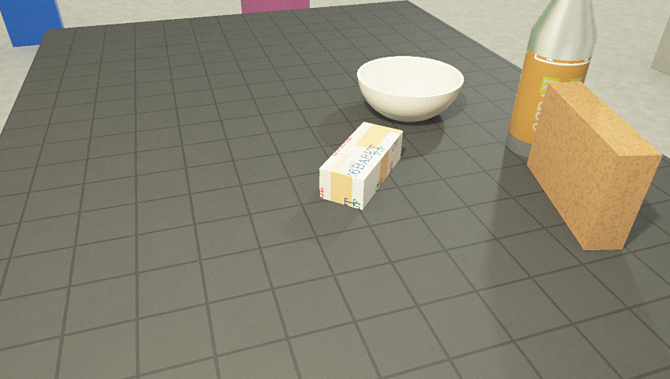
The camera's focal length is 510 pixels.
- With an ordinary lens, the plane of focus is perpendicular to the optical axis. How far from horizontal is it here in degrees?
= 55
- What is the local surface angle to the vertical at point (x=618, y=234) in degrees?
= 0
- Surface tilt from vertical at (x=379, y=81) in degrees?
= 32
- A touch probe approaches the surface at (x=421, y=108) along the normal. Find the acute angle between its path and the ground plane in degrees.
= 22
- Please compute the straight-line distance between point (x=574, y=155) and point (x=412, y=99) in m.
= 0.164
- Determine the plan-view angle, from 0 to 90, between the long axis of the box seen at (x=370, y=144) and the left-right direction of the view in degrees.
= 64
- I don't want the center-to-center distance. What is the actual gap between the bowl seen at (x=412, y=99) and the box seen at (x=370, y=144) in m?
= 0.044
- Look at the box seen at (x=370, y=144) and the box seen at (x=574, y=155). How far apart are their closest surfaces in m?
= 0.116
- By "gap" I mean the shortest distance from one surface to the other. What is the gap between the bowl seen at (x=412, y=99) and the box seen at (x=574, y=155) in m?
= 0.093
